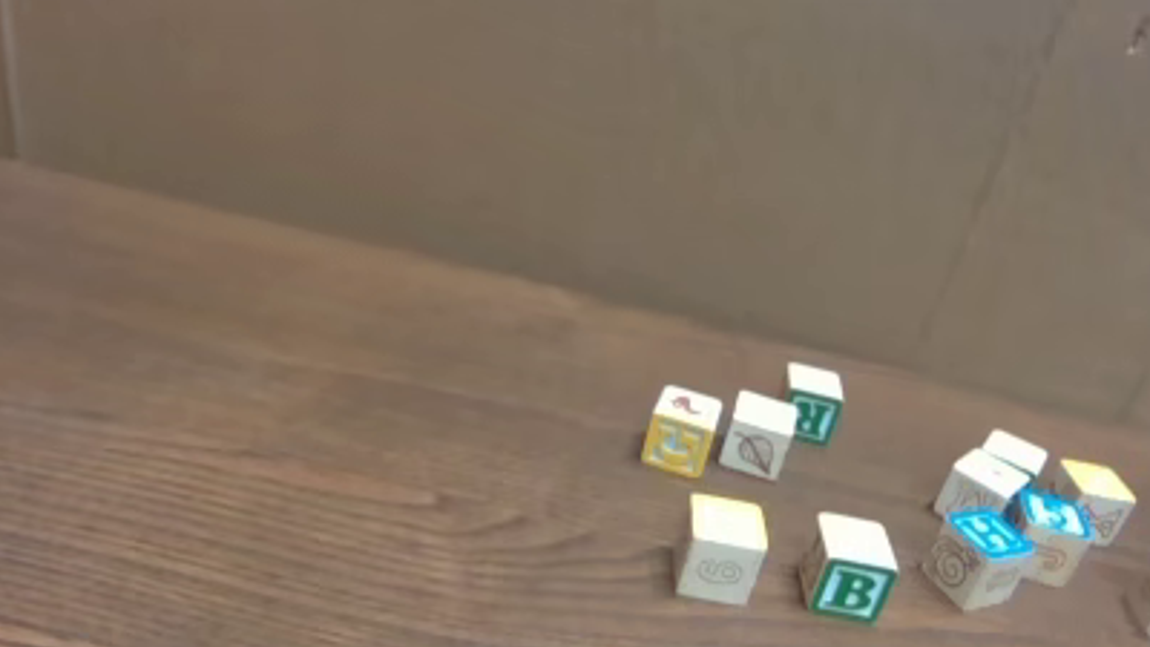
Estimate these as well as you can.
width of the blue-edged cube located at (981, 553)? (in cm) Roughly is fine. 4 cm.
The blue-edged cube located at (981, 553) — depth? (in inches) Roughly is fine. 16 in.
